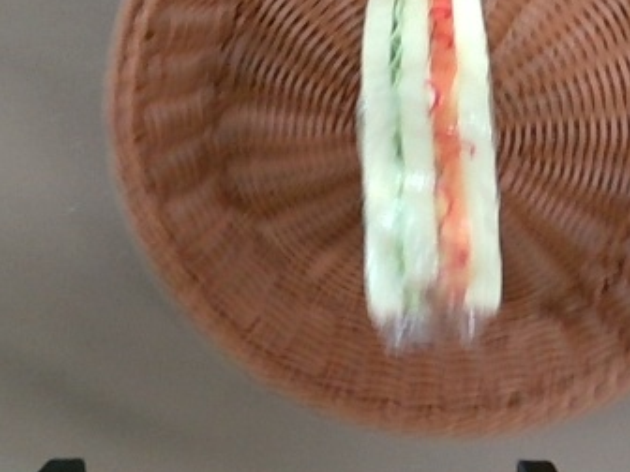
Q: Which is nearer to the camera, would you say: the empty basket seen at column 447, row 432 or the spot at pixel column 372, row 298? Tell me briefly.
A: I don't see any empty basket in this image.
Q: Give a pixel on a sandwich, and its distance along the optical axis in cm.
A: column 428, row 154, 27 cm
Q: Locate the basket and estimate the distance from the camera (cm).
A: column 207, row 4, 33 cm
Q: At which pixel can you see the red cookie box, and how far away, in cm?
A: I can't tell, because I don't see any red cookie box.
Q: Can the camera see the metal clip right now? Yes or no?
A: no
